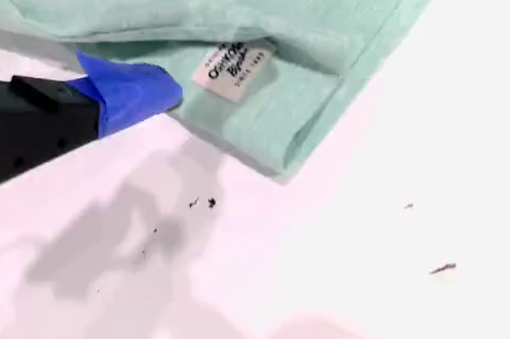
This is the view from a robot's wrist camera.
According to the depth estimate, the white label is 12.3 cm from the camera.
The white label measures 1.9 cm across.
